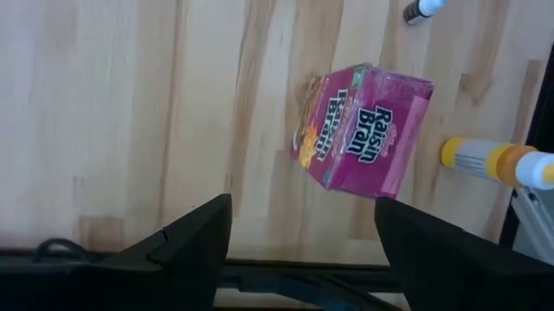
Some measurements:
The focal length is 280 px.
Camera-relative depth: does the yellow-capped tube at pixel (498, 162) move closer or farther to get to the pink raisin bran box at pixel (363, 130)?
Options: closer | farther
closer
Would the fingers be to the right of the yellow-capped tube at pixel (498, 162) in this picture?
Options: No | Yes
No
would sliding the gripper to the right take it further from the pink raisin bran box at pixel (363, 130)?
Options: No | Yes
No
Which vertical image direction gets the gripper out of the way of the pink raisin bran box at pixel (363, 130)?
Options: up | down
down
